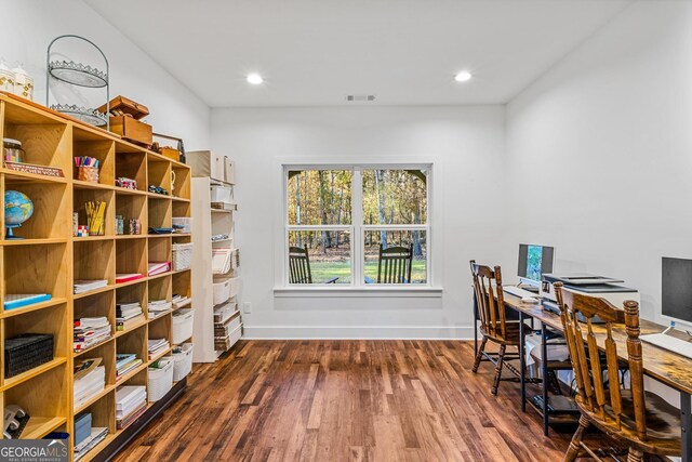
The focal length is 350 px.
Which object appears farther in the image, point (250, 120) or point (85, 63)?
point (250, 120)

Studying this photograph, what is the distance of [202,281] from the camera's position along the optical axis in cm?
349

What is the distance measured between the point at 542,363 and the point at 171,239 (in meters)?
2.84

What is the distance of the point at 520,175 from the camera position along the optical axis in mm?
3885

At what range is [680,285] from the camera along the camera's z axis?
1.80 m

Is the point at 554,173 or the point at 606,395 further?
the point at 554,173

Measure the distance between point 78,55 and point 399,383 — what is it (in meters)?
3.39

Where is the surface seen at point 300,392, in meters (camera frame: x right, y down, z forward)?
(-0.38, 1.33, 2.93)

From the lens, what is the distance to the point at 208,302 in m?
3.52

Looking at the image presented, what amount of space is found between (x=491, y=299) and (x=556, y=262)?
2.66ft

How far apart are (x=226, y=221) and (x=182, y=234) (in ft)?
3.80

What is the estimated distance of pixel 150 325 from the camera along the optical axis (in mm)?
2779

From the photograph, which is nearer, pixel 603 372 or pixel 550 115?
pixel 603 372

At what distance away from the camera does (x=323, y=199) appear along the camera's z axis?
4.41 metres

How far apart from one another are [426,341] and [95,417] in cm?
319

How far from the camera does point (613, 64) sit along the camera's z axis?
2523 mm

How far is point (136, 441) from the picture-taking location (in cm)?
227

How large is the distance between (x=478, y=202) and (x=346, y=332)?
221 cm

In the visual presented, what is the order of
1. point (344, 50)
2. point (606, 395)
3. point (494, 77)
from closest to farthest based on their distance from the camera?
point (606, 395) → point (344, 50) → point (494, 77)

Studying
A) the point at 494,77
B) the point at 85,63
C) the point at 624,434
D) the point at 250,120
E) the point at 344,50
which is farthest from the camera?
the point at 250,120

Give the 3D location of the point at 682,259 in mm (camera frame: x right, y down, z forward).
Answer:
(1762, 147, 1856)

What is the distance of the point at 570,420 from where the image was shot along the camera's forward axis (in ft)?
7.57

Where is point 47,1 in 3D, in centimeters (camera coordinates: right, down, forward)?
(-174, -133, 206)
